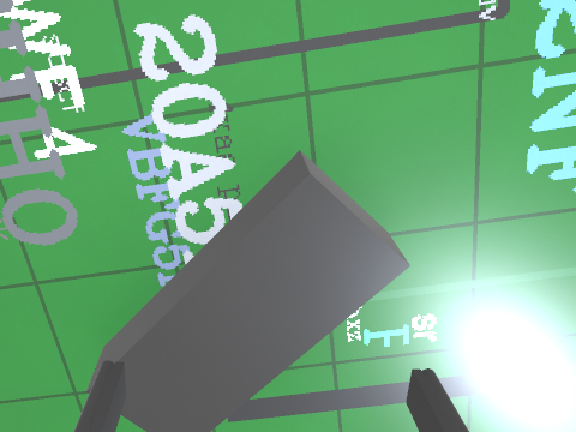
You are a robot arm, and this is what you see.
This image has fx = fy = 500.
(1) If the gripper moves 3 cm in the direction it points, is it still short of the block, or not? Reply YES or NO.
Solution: NO
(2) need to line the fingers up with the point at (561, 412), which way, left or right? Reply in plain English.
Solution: Right, no doubt.
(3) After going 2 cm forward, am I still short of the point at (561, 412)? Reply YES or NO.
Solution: YES
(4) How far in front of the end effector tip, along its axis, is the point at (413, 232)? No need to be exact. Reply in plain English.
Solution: Around 4 cm forward.
